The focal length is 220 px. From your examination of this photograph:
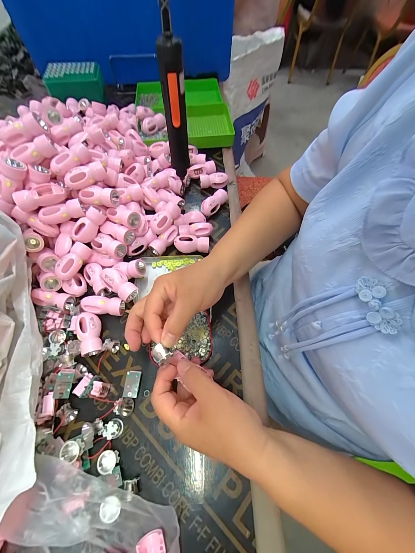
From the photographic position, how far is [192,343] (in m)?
0.349

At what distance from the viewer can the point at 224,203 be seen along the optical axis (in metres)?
0.484

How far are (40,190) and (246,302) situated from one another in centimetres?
37.5

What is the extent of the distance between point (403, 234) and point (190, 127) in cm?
70.0

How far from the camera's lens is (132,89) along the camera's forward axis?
714 mm

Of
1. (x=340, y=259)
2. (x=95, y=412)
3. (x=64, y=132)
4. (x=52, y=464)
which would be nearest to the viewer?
(x=340, y=259)

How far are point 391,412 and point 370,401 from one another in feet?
0.046

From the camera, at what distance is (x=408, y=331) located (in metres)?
0.175

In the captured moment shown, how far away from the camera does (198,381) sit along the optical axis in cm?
23.4

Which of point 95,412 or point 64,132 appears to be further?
point 64,132

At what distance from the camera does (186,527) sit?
0.255 metres

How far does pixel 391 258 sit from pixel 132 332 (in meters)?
0.279

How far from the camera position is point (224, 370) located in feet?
1.089

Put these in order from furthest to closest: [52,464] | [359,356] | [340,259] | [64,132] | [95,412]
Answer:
1. [64,132]
2. [95,412]
3. [52,464]
4. [340,259]
5. [359,356]

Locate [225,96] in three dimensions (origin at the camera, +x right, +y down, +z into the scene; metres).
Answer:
(0.068, -0.665, 0.798)

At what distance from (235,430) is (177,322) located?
119 millimetres

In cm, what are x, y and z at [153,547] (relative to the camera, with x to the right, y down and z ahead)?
(-6.2, 30.9, 24.6)

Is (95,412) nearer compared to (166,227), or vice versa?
(95,412)

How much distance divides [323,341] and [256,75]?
1072mm

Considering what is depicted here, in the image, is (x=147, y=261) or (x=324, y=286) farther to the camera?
(x=147, y=261)

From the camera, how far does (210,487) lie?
0.897 ft

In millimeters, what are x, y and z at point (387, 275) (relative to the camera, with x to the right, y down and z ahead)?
(153, -1, 184)

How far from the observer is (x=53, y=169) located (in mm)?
346
